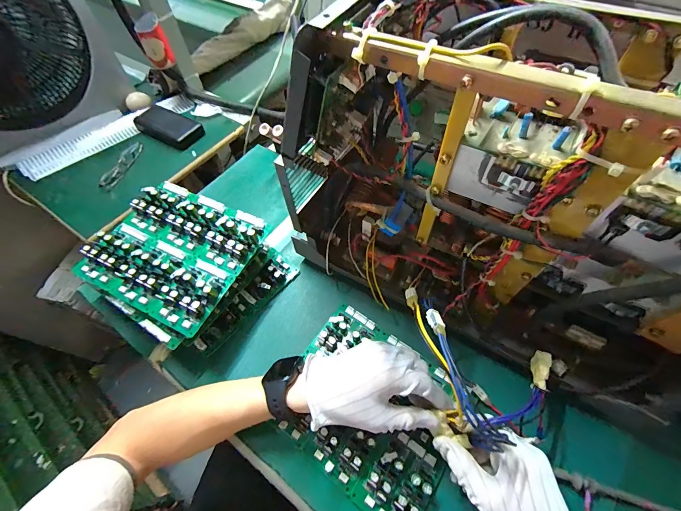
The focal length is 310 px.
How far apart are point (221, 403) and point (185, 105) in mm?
727

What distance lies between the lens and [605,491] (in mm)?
331

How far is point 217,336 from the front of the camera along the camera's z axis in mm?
433

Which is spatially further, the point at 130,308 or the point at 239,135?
the point at 239,135

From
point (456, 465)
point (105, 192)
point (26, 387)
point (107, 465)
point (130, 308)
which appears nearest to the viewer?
point (456, 465)

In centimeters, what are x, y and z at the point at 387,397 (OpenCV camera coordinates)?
(4.5, 13.8, 30.5)

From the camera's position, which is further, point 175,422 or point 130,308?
point 130,308

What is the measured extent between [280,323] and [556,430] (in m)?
0.360

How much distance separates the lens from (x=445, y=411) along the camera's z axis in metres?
0.314

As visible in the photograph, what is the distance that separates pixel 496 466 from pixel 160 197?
0.514m

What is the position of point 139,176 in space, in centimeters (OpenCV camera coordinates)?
(-41.0, -16.1, 64.2)

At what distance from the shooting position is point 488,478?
0.278 metres

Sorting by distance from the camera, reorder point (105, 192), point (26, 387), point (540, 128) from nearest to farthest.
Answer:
point (540, 128) < point (105, 192) < point (26, 387)

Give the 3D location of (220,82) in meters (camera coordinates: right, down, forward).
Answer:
(-0.323, -0.464, 0.843)

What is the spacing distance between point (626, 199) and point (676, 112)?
0.073 metres

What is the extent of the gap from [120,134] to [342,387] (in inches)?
29.30

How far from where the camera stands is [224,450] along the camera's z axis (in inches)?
24.65

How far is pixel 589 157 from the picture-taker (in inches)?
7.74

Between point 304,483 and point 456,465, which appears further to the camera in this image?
point 304,483

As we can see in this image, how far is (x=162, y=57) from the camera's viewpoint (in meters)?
0.654

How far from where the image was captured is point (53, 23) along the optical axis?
0.644 m

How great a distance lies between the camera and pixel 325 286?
0.472 m

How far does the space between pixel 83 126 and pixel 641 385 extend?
1.040 meters
